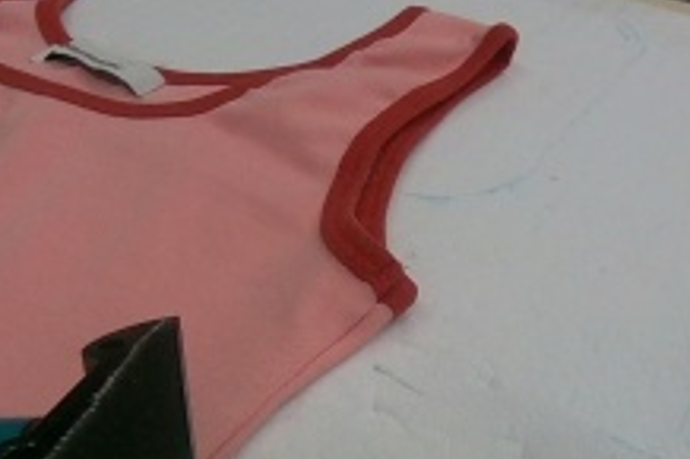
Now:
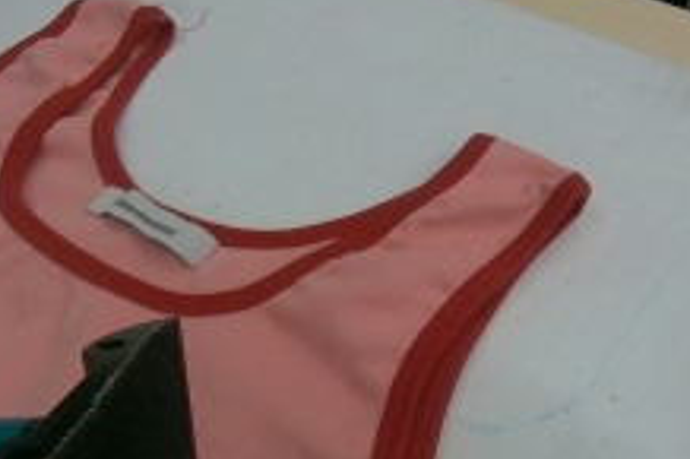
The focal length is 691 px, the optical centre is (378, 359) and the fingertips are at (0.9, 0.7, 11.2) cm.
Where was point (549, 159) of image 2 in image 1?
[478, 23]
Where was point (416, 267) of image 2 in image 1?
[360, 85]
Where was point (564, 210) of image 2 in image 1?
[495, 49]
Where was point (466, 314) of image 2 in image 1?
[411, 115]
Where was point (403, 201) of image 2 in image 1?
[345, 47]
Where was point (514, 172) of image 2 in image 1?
[447, 30]
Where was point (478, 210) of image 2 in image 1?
[416, 52]
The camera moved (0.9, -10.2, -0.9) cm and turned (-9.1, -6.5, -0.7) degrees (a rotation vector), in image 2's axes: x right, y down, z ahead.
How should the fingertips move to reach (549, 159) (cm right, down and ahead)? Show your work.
Same point in image 1: (478, 23)
Lens distortion: small
Corrected for the turn = (478, 23) rotated by (9.1, 6.5, 0.7) degrees = (580, -135)
Parallax in y = -135 - 159 = -294 px
Pixels from centre = -135 - 359 = -494 px
Depth = (focal length * move down - pixels from centre * move ahead) / parallax = (691 * (-10.2) - (-494) * (-0.9)) / (-294) = (-7048.2 - 444.6) / (-294) = -7492.8 / (-294) = 25.5 cm
Right of the camera = (x - centre x) * depth / focal length = (549 - 378) * 25.5 / 691 = 6.3 cm
Down from the camera = (y - centre y) * depth / focal length = (159 - 359) * 25.5 / 691 = -7.4 cm
Offset = (right, down, depth) - fingertips = (6.3, -7.4, 25.5) - (0.9, 0.7, 11.2) = (5.4, -8.1, 14.3) cm
Between the fingers? no
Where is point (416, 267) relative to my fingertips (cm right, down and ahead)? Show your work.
Same point in image 1: (360, 85)
Lens distortion: small
Corrected for the turn = (360, 85) rotated by (9.1, 6.5, 0.7) degrees = (445, -53)
Parallax in y = -53 - 267 = -320 px
Pixels from centre = -53 - 359 = -412 px
Depth = (focal length * move down - pixels from centre * move ahead) / parallax = (691 * (-10.2) - (-412) * (-0.9)) / (-320) = (-7048.2 - 370.8) / (-320) = -7419 / (-320) = 23.2 cm
Right of the camera = (x - centre x) * depth / focal length = (416 - 378) * 23.2 / 691 = 1.3 cm
Down from the camera = (y - centre y) * depth / focal length = (267 - 359) * 23.2 / 691 = -3.1 cm
Offset = (right, down, depth) - fingertips = (1.3, -3.1, 23.2) - (0.9, 0.7, 11.2) = (0.4, -3.8, 12.0) cm
Between the fingers? no
